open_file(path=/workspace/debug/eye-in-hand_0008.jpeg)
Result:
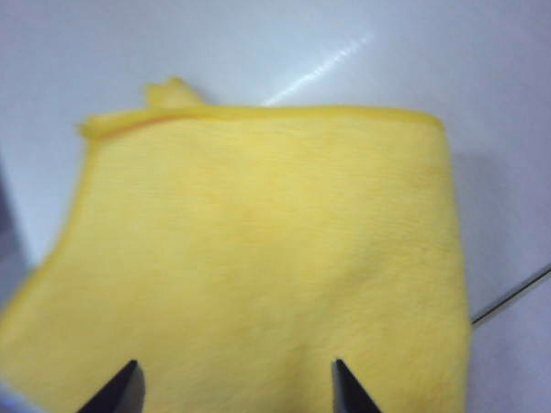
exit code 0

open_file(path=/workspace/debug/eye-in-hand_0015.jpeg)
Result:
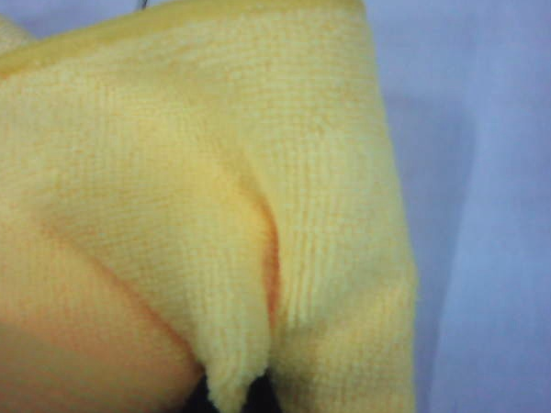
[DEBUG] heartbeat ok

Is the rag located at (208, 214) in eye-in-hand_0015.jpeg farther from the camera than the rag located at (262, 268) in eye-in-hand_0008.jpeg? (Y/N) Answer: N
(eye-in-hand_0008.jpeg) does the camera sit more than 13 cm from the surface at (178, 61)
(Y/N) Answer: Y
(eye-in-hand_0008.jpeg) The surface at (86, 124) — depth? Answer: 20.6 cm
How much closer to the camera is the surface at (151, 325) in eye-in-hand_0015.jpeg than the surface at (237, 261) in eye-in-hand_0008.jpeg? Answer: 5.6 cm
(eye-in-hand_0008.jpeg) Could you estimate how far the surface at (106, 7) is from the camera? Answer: 23.5 cm
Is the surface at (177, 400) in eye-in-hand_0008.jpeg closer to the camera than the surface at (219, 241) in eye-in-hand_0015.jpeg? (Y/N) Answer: N
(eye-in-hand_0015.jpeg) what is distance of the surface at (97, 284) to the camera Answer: 11.3 cm
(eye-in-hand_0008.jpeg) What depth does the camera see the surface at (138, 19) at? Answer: 22.6 cm
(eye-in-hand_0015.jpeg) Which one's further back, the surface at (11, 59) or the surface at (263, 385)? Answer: the surface at (11, 59)
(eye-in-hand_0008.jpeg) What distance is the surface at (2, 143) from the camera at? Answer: 21.4 cm
